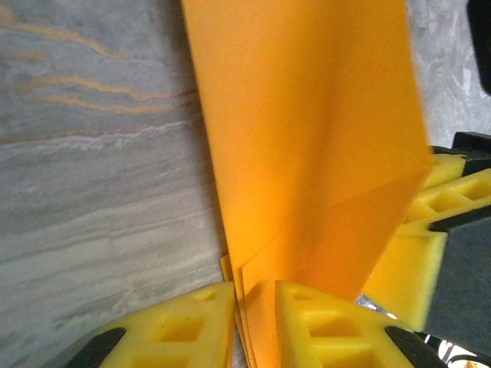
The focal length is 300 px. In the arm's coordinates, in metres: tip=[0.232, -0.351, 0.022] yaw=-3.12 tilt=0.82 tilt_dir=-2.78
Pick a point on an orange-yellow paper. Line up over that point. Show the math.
Orange-yellow paper: pixel (308, 86)
Going straight down, the gripper lands at: (245, 293)
Error right in the image ≈ 0.019 m
Error up in the image ≈ 0.064 m
Image right, in the arm's axes = (cos(yaw), sin(yaw)) = (cos(-3.12), sin(-3.12)) = (-1.000, -0.022)
Image up, in the arm's axes = (-sin(yaw), cos(yaw)) = (0.022, -1.000)
Move = error right · image right + error up · image up = 0.019 · (-1.000, -0.022) + 0.064 · (0.022, -1.000) = (-0.018, -0.064) m
New position = tip + move = (0.232, -0.351) + (-0.018, -0.064) = (0.214, -0.415) m
Distance to move = √((-0.018)² + (-0.064)²) = 0.066 m
Lined up before moving (within 0.02 m)? 0.066 ≥ 0.02, so no
